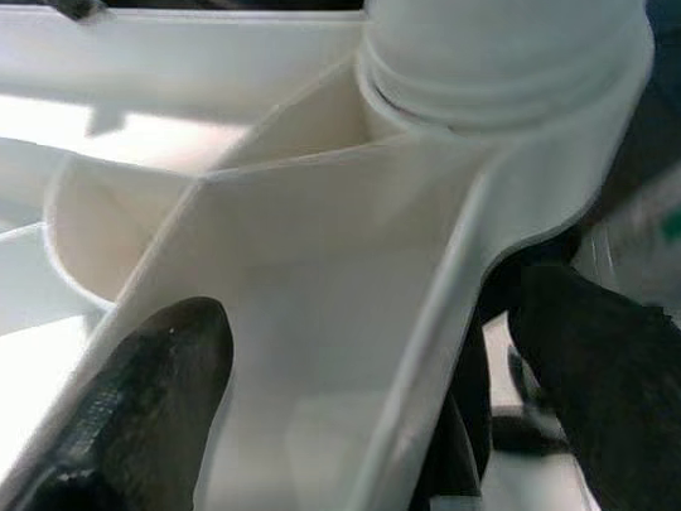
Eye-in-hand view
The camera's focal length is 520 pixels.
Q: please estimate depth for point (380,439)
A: Point (380,439) sits about 7.8 centimeters away.
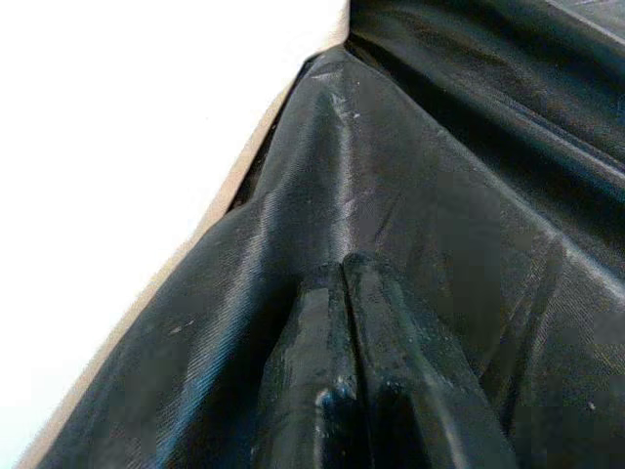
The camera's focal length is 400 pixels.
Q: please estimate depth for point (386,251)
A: Point (386,251) sits about 11.1 centimeters away.
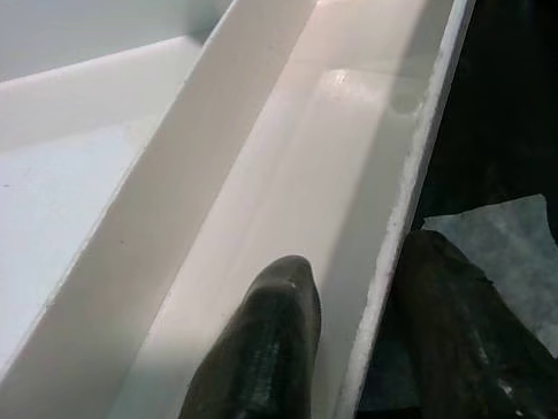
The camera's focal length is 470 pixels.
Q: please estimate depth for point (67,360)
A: Point (67,360) sits about 10.7 centimeters away.
